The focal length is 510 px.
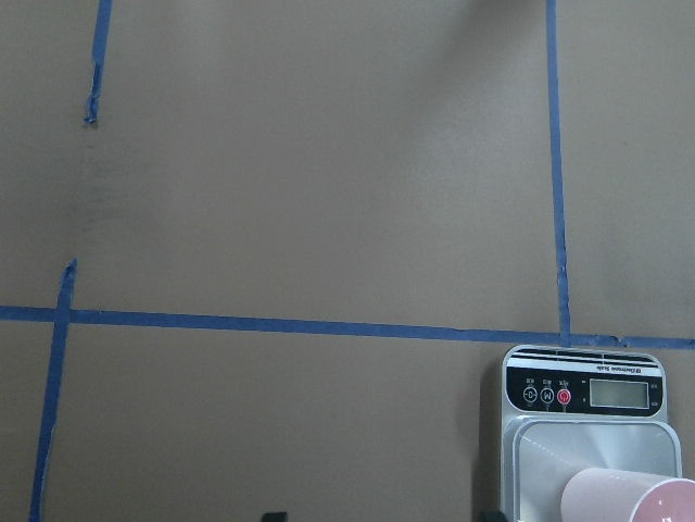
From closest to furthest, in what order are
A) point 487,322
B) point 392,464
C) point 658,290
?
point 392,464 → point 487,322 → point 658,290

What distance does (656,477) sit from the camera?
315 mm

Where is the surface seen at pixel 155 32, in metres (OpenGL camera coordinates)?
(-0.157, 0.189, -0.411)

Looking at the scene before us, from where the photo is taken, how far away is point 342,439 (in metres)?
0.385

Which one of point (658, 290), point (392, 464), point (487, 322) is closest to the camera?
point (392, 464)

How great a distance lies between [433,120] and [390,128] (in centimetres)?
4.1

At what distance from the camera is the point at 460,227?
431 millimetres

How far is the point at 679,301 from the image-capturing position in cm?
45.7

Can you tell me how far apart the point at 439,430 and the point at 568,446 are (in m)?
0.097

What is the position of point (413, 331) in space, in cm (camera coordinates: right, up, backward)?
(5.3, -5.4, -40.9)

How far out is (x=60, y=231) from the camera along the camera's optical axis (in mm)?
373

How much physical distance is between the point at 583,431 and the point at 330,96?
336mm

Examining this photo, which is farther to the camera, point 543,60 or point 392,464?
point 543,60

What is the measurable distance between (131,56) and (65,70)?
51mm

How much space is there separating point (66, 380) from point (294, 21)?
338 millimetres

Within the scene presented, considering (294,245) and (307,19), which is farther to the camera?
(307,19)

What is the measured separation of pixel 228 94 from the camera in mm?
413

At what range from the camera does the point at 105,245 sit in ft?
1.237

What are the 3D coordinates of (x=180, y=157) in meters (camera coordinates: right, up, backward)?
(-0.132, 0.084, -0.398)

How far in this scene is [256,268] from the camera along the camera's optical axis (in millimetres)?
394

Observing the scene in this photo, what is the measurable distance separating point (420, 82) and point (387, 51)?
4.0 cm

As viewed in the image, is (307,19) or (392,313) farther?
(307,19)

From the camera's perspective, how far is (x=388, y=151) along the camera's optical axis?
43.0 cm
